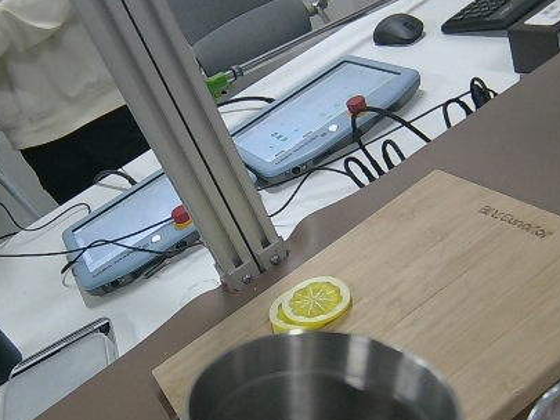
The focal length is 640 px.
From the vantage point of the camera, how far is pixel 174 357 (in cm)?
54.6

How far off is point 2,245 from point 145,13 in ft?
2.758

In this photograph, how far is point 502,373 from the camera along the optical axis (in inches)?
16.29

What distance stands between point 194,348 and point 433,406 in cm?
38.9

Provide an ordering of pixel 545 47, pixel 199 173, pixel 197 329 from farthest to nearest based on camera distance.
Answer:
pixel 545 47 → pixel 197 329 → pixel 199 173

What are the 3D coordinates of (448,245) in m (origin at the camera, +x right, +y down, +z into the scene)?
(0.139, 0.029, 0.534)

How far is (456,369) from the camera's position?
42.9cm

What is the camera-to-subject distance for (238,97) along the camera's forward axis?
127.9 cm

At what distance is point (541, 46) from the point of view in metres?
0.912

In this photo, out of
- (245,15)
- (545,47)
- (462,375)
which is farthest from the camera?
(245,15)

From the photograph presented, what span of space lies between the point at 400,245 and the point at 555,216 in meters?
0.123

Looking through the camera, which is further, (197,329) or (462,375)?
(197,329)

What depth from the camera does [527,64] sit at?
0.946 metres

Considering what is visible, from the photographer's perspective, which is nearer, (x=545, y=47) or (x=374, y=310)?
(x=374, y=310)

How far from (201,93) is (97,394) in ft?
0.937

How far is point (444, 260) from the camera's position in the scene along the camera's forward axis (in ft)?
1.707

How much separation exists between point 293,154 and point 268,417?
2.569 feet

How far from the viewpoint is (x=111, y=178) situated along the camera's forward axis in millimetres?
1228

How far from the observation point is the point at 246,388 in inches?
7.78

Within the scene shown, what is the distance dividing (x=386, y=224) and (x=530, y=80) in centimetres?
27.6

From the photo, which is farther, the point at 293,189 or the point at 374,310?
the point at 293,189

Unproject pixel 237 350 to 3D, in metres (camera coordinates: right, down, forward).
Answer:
(-0.013, 0.043, 0.196)

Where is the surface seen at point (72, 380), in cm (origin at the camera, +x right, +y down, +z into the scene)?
(-23.7, 19.5, 71.5)
